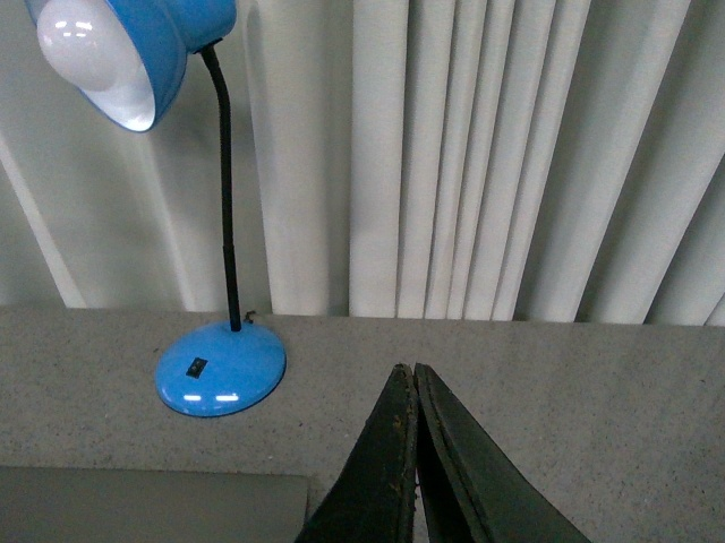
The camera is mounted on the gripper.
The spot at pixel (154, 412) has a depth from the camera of 45 cm.
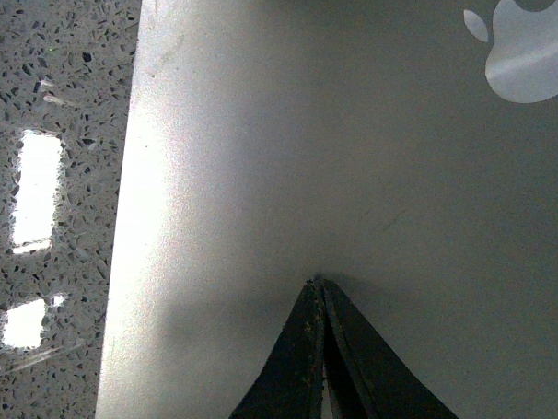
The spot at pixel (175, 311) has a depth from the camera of 11 cm.
